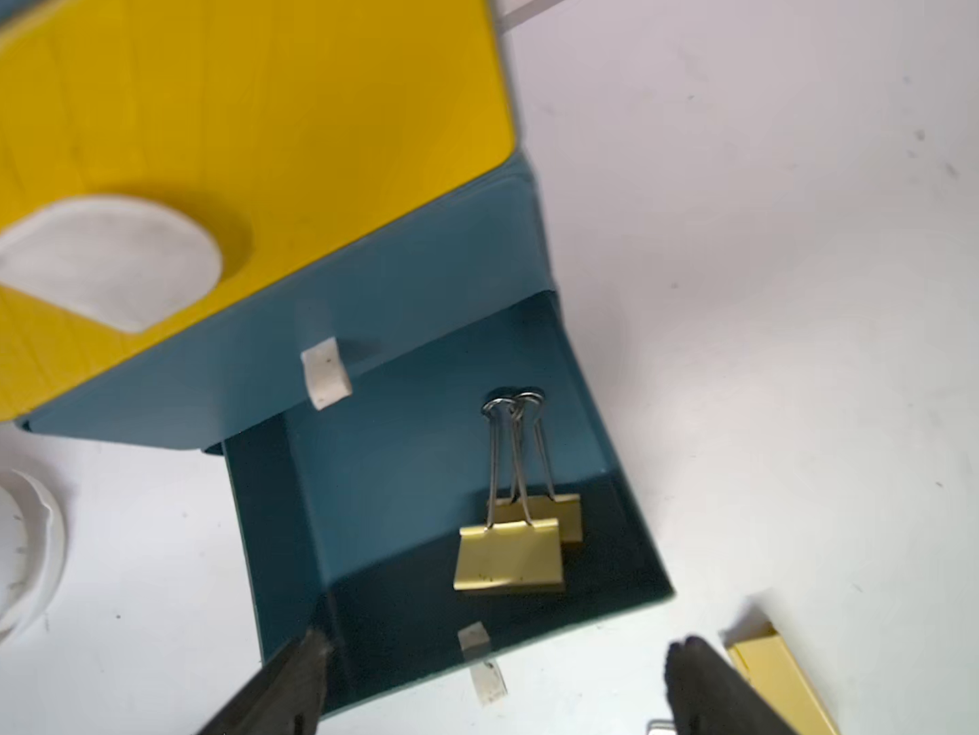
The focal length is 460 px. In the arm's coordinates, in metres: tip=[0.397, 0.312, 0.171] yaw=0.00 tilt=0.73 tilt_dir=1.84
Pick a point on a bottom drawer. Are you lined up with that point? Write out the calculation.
Bottom drawer: pixel (360, 482)
Where the gripper would land if lowered straight down: (556, 580)
Error right in the image ≈ -0.120 m
Error up in the image ≈ 0.045 m
Image right, in the arm's axes = (cos(yaw), sin(yaw)) = (cos(0.00), sin(0.00)) = (1.000, 0.000)
Image up, in the arm's axes = (-sin(yaw), cos(yaw)) = (0.000, 1.000)
Move = error right × image right + error up × image up = -0.120 × (1.000, 0.000) + 0.045 × (0.000, 1.000) = (-0.120, 0.045) m
Goal = tip + move = (0.397, 0.312) + (-0.120, 0.045) = (0.277, 0.357) m
Length of the move = √((-0.120)² + 0.045²) = 0.128 m
Lined up (within 0.02 m)? 0.128 ≥ 0.02, so no
